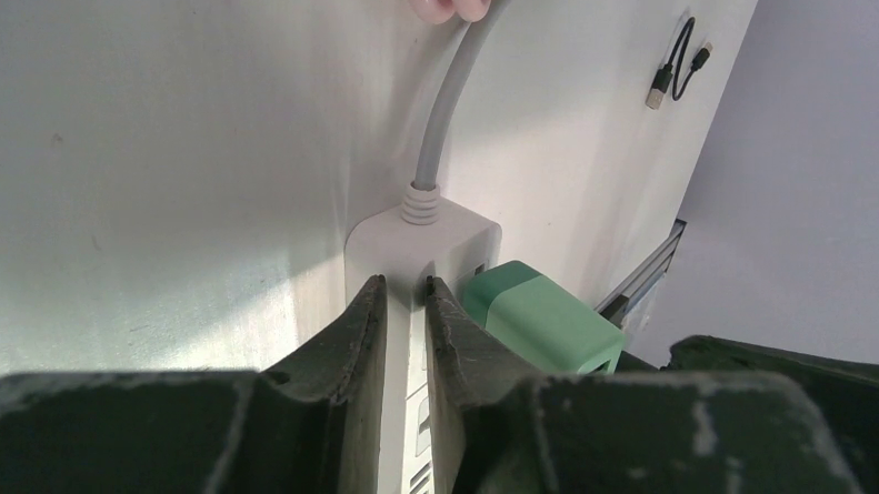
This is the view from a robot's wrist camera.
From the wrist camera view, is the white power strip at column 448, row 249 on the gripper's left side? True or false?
false

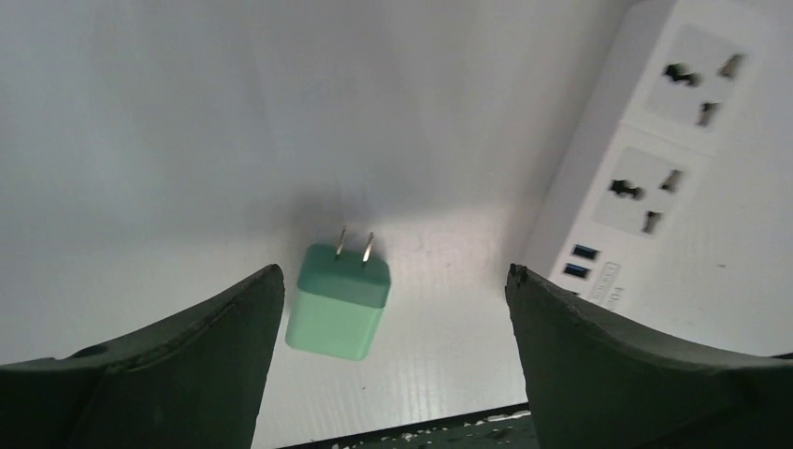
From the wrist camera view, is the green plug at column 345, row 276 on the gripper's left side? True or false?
true

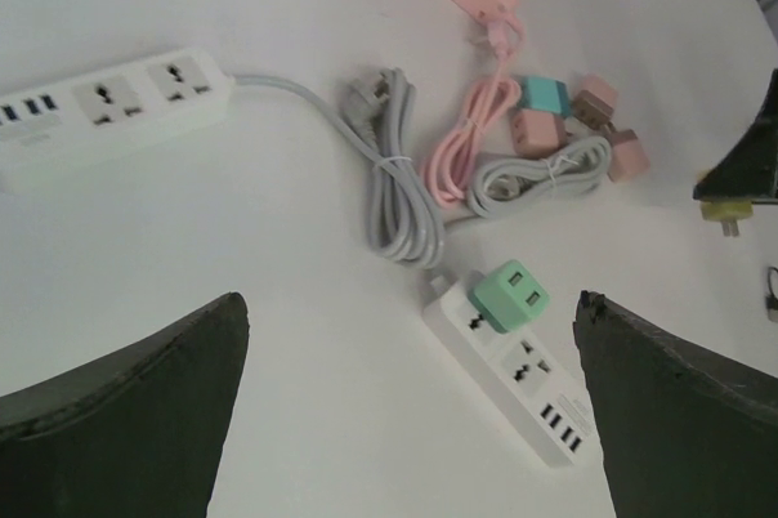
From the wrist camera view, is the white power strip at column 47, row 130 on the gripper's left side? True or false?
true

